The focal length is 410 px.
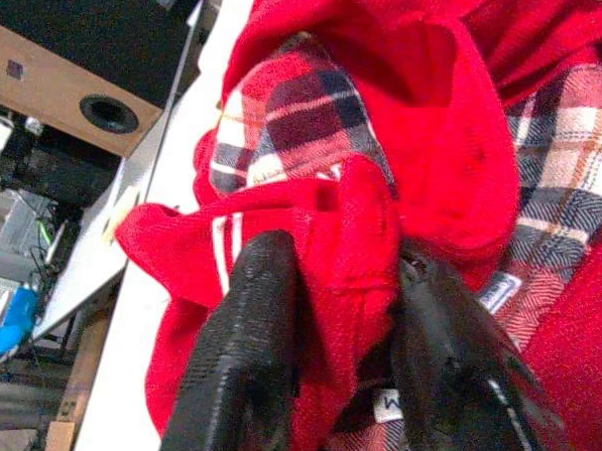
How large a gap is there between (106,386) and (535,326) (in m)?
0.526

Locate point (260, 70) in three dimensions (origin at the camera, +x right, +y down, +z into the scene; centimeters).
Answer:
(-1.3, -4.9, 12.7)

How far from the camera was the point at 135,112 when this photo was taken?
2.585 feet

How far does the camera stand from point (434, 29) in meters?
0.095

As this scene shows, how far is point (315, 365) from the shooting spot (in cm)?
7.6

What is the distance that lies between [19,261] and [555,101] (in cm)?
129.9

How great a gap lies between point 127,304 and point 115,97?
427mm

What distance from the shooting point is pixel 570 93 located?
95mm

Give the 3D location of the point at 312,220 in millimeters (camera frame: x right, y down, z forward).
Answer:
(2, -1, 87)

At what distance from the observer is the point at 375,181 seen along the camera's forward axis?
0.089 metres

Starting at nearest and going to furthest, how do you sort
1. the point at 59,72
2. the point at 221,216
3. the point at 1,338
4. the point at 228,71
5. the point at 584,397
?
the point at 584,397, the point at 221,216, the point at 228,71, the point at 59,72, the point at 1,338

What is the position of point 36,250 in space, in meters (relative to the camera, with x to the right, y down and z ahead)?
(-0.723, 0.068, 1.097)

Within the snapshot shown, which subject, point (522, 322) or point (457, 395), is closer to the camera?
point (457, 395)

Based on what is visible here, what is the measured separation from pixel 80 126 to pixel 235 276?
0.909 metres

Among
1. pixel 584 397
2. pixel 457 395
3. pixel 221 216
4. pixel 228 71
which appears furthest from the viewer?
pixel 228 71

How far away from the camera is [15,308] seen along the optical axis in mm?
1040

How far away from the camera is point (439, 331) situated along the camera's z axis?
6.3cm

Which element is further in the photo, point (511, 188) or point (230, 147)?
point (230, 147)

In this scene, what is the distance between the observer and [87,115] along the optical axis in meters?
0.804

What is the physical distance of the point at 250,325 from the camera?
0.199 ft

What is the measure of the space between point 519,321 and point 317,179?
5.9 centimetres

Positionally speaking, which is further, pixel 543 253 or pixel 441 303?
pixel 543 253

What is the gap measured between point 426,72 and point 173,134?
2.042 feet
